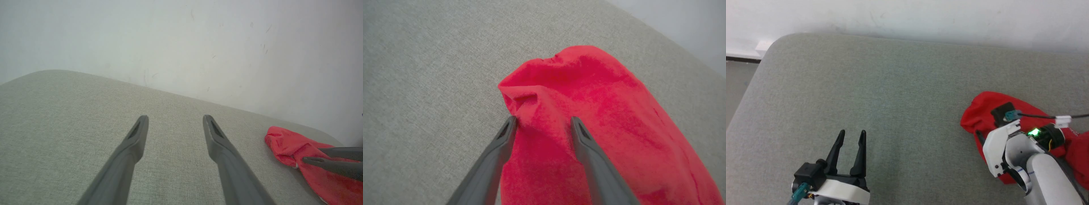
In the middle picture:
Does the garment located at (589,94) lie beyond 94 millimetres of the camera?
yes
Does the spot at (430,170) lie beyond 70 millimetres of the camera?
yes
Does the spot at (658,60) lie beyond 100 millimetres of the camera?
yes
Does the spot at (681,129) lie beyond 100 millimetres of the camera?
yes
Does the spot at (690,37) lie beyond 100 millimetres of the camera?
yes
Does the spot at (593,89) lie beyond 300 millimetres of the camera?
no
